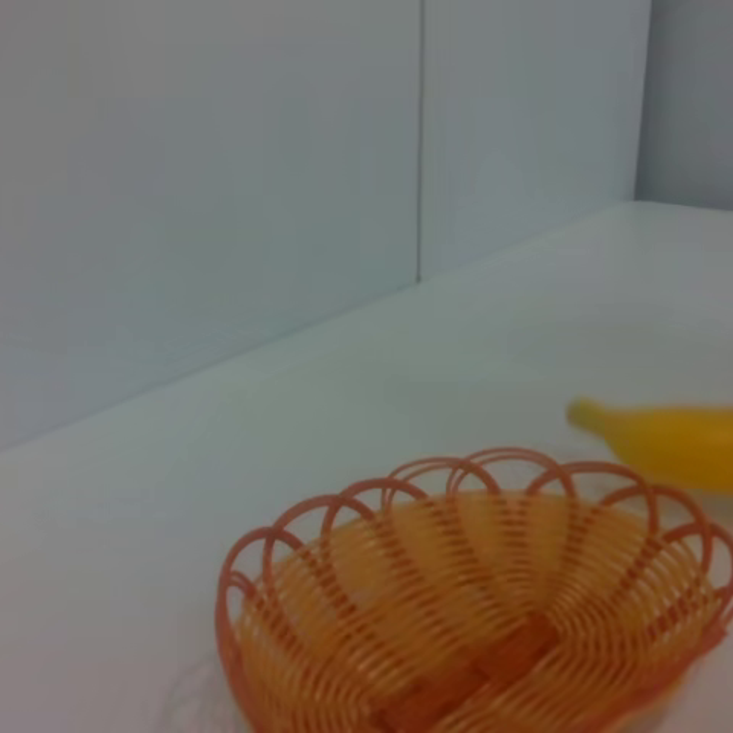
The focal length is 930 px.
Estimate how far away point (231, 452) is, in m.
0.47
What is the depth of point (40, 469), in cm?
46.4
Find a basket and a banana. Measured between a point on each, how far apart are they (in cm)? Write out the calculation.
Basket: pixel (474, 607), depth ≈ 32.5 cm
Banana: pixel (681, 446), depth ≈ 39.5 cm
Difference in the image plane ≈ 11.5 cm
Depth difference = 39.5 − 32.5 = 7.0 cm
Total distance = √(difference in the image plane² + depth difference²) = √(11.5² + 7.0²) = 13.5 cm
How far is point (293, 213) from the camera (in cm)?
59.0
